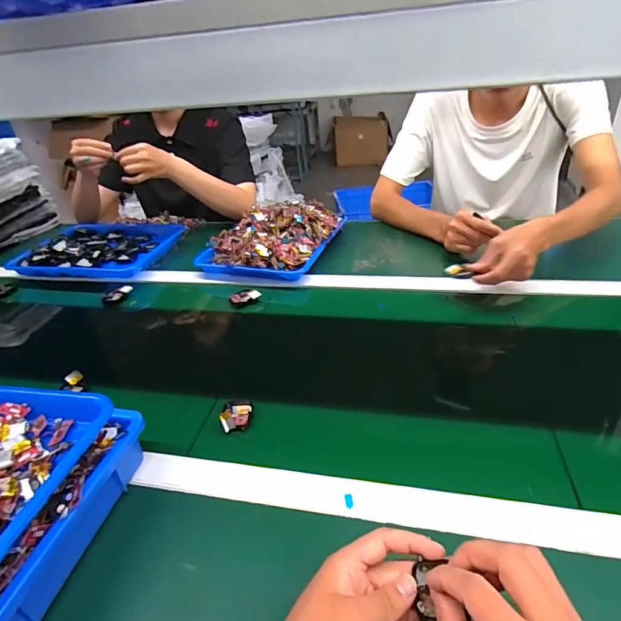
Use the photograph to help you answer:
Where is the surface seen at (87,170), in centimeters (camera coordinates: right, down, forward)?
(-49.8, -31.3, 94.7)

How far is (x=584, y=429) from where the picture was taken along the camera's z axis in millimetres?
1082

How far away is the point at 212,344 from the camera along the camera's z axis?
4.453 ft

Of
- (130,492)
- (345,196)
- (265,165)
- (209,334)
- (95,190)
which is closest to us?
(130,492)

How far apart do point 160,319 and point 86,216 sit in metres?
0.321

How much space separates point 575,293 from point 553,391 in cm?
56.0

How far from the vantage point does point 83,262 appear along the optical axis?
2.848ft

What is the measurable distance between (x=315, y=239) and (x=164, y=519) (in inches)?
22.63

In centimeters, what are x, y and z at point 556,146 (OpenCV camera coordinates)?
(52.8, -35.2, 90.8)

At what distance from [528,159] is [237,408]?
2.711 feet

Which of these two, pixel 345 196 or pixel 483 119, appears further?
pixel 345 196

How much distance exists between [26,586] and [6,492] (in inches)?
2.93

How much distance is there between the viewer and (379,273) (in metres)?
0.817

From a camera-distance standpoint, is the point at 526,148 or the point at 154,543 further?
the point at 526,148

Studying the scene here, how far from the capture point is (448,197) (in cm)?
104.7

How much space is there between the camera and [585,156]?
31.74 inches

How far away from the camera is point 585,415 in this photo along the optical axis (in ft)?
3.525

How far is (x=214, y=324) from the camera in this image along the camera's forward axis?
1332 millimetres

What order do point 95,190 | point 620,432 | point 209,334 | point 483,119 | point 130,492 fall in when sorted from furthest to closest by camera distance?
point 209,334, point 95,190, point 483,119, point 620,432, point 130,492

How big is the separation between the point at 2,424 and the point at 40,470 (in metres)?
0.087

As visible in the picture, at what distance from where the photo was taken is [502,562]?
0.859 ft

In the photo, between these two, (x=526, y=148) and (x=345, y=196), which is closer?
(x=526, y=148)

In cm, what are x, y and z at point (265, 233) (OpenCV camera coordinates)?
(-9.2, -15.7, 86.3)
